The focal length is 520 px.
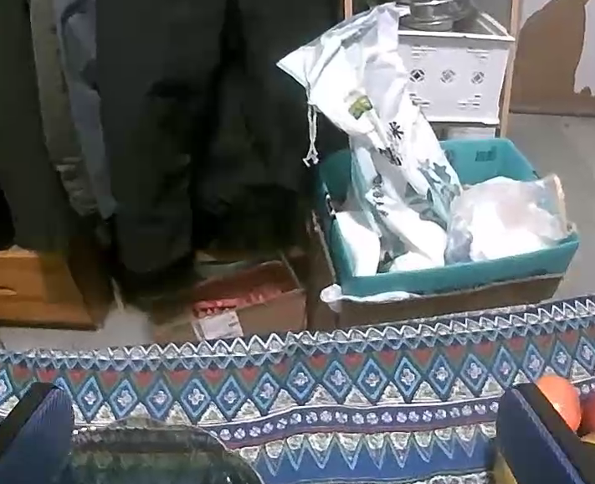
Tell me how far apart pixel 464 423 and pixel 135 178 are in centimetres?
46.3

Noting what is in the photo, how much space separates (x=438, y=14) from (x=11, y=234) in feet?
2.974

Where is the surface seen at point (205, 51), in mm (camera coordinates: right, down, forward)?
(-106, -222, 563)

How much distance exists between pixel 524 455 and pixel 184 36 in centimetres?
55.0

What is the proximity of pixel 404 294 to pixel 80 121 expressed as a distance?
461 mm

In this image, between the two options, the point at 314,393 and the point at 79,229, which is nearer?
the point at 314,393

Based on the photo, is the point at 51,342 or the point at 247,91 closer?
the point at 247,91

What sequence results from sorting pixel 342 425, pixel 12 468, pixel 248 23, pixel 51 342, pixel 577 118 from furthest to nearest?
pixel 577 118 > pixel 51 342 > pixel 248 23 > pixel 342 425 > pixel 12 468

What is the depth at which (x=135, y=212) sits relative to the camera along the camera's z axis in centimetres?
62.9

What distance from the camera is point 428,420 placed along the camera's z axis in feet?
1.501

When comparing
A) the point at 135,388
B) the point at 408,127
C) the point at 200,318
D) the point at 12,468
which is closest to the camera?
the point at 12,468

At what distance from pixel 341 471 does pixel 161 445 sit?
0.516 ft

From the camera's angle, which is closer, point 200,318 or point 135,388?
point 135,388

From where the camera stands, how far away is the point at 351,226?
0.732 metres

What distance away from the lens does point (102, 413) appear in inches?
18.21

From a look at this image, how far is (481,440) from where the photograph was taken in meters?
0.442

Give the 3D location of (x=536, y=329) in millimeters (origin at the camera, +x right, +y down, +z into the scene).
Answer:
(261, 95, 512)

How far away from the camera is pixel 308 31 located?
639 millimetres

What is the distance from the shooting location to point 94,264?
942 mm

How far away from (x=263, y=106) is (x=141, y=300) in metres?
0.459

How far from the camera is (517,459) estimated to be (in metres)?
0.096

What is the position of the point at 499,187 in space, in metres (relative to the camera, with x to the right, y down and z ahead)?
(0.277, -0.073, 0.665)

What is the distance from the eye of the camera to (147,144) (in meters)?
0.578
